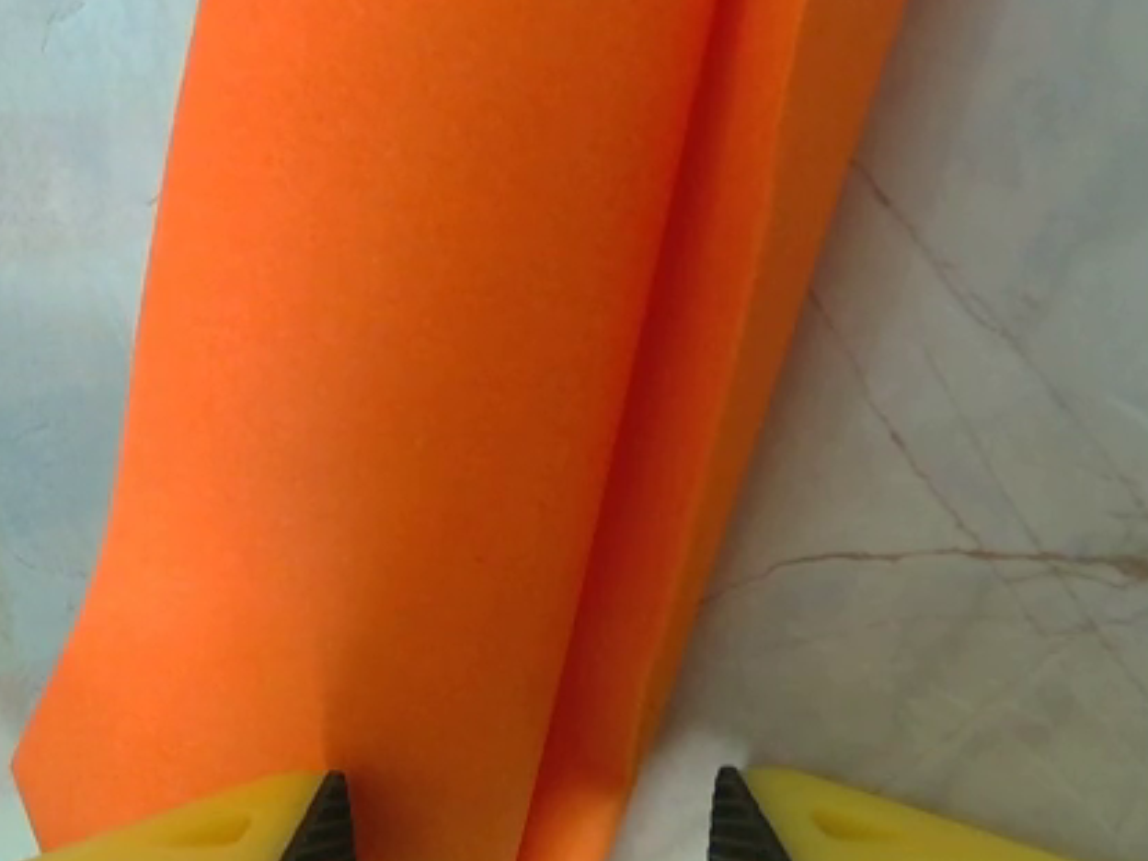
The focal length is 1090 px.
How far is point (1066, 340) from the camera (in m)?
0.067
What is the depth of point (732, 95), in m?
0.070
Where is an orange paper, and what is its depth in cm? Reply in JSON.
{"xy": [451, 114], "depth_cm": 7.0}
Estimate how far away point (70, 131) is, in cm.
15.2
